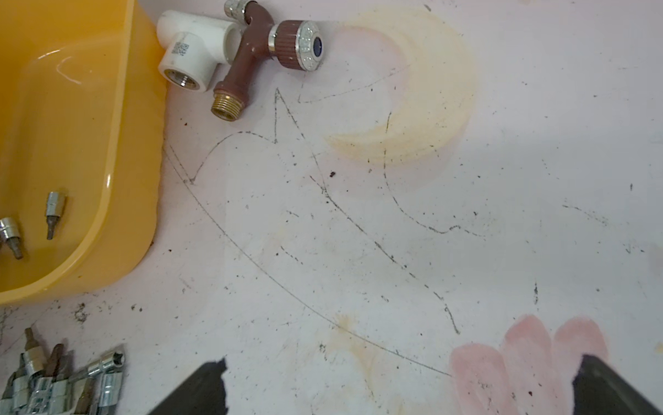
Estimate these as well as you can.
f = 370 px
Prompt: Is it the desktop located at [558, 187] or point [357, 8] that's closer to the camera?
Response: The desktop located at [558, 187].

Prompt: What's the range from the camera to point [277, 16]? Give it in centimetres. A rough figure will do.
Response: 35 cm.

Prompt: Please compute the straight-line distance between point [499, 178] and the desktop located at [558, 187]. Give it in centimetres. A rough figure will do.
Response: 4 cm.

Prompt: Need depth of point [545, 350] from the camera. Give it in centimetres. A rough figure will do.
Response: 23 cm.

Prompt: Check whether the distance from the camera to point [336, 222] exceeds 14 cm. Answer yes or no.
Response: Yes.

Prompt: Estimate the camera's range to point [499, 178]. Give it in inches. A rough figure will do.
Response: 10 in.

